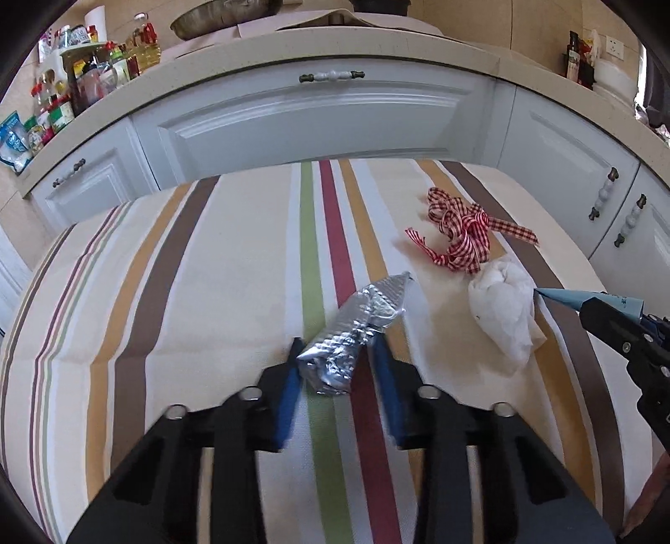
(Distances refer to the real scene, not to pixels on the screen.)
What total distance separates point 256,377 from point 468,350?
0.110 meters

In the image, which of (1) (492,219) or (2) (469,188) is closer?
(1) (492,219)

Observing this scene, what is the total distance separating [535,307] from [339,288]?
0.434 feet

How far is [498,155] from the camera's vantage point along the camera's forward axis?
51.0 cm

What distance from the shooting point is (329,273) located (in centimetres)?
15.9

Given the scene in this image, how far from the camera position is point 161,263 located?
0.567 ft

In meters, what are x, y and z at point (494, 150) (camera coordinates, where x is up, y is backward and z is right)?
(0.341, -0.518, 0.409)

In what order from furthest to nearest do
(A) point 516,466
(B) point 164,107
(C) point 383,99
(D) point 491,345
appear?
(C) point 383,99
(B) point 164,107
(D) point 491,345
(A) point 516,466

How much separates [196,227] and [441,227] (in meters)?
0.198

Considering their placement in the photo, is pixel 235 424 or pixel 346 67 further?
pixel 346 67

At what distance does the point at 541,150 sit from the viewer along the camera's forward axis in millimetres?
374

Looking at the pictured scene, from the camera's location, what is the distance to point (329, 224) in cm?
18.9

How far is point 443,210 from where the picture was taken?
17.9cm

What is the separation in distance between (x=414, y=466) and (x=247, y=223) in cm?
20.0

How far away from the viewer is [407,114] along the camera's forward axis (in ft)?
1.487

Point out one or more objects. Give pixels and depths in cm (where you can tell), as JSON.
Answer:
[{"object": "crumpled foil wrapper", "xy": [356, 331], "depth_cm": 11.3}, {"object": "tube", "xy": [573, 297]}, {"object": "striped tablecloth", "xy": [235, 293], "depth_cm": 15.1}]

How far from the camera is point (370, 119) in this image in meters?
0.447

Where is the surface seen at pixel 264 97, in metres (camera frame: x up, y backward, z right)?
(0.332, -0.364, -0.134)
